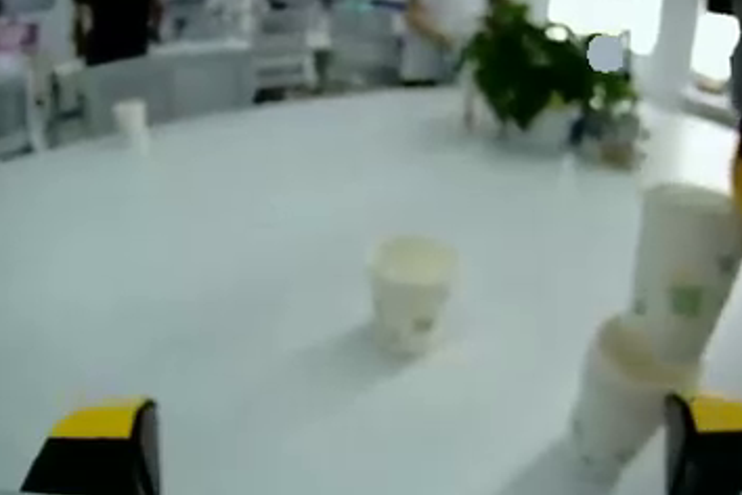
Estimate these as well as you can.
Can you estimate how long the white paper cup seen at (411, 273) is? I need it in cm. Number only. 9.8
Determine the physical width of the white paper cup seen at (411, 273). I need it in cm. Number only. 5.6
